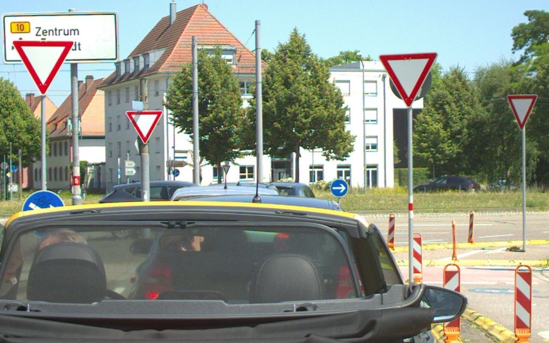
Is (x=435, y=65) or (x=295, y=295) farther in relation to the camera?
(x=435, y=65)

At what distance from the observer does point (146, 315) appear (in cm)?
464

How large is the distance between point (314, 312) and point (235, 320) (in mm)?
233

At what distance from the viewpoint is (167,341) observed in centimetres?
374

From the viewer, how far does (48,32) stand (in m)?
25.4

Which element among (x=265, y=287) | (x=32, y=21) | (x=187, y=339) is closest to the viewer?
(x=187, y=339)

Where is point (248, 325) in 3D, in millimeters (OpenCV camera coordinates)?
(-75, 449, 4659)

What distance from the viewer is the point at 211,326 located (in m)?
4.20

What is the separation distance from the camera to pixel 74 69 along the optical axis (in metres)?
21.4

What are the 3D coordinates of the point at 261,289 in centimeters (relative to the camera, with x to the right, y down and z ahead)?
(-4, 34, 465)

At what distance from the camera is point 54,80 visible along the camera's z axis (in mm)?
21324

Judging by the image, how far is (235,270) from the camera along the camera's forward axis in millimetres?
4680

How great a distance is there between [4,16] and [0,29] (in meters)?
0.23

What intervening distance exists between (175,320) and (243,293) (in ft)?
0.70

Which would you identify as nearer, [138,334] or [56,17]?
[138,334]

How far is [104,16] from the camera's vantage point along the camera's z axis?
83.8 ft

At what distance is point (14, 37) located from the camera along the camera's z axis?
984 inches

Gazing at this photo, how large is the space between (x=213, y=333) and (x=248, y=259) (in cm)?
83

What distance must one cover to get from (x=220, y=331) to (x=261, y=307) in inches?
32.9

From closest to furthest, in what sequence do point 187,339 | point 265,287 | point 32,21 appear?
1. point 187,339
2. point 265,287
3. point 32,21

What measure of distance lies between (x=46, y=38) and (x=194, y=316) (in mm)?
21228

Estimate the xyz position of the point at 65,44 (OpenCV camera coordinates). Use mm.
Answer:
(-2804, -1692, 21325)
